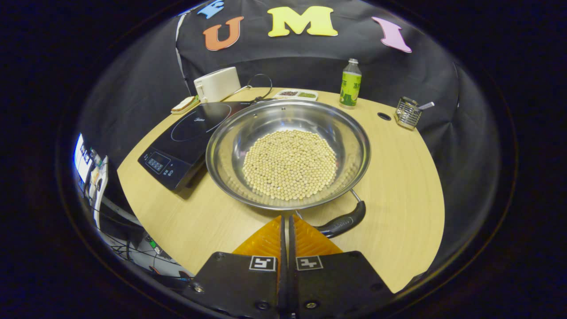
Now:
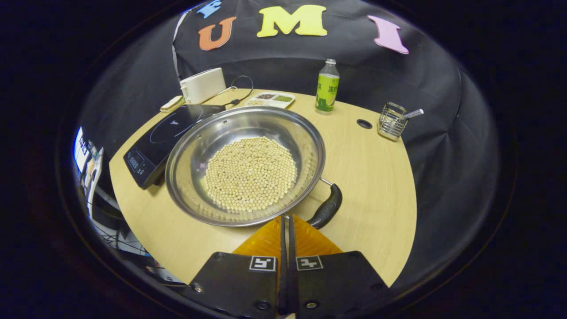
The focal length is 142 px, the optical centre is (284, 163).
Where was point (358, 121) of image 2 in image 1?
[378, 114]
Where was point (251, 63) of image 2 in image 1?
[265, 62]
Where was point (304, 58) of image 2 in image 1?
[318, 57]
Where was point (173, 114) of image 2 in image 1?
[194, 112]
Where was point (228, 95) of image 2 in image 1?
[246, 93]
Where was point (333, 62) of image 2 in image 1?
[355, 61]
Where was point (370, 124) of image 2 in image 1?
[388, 116]
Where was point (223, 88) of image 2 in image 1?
[238, 88]
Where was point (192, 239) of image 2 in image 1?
hidden
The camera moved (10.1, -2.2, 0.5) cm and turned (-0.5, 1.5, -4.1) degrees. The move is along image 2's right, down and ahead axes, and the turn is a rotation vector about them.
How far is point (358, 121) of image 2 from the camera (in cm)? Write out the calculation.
Match in image 1: (378, 114)
Lens distortion: too large to triangulate
Depth ≈ 40.9 cm
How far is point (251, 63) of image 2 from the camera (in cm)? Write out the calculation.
Match in image 1: (265, 62)
Lens distortion: too large to triangulate
Depth ≈ 57.1 cm
